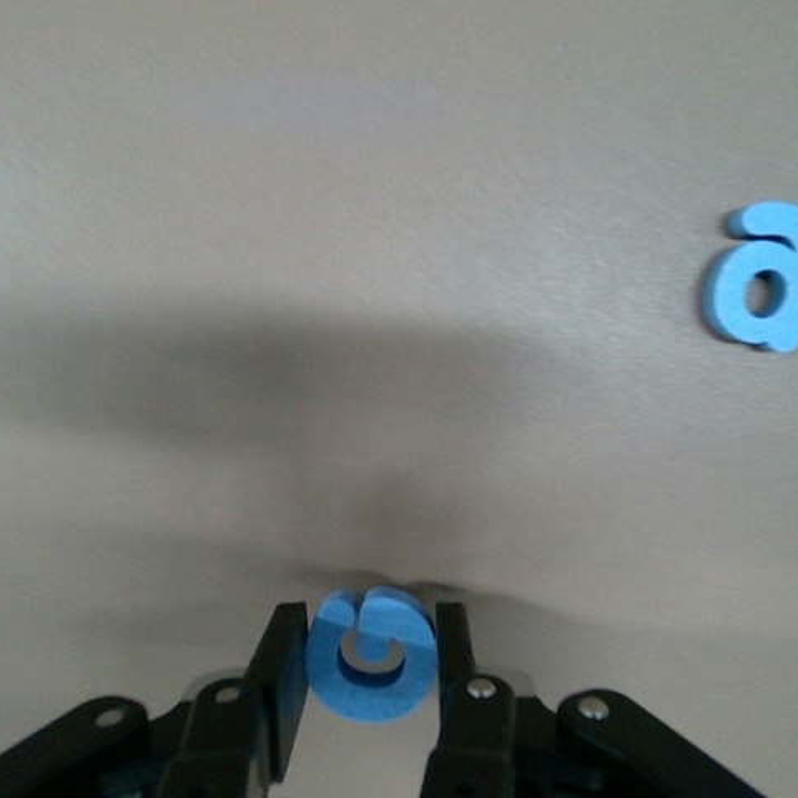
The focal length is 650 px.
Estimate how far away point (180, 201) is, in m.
0.16
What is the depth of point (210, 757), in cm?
9.2
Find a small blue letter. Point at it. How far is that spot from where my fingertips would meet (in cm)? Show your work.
Where the fingertips would meet: pixel (370, 635), depth ≈ 16.4 cm
Small blue letter: pixel (787, 250), depth ≈ 14.8 cm
Forward = object depth − fingertip depth = 14.8 − 16.4 = -1.6 cm
Right of the fingertips ≈ 9.8 cm
Down from the fingertips ≈ -9.5 cm
Distance = √(forward² + right² + down²) = √((-1.6)² + 9.8² + (-9.5)²) = 13.7 cm
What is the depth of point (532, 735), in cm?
11.0
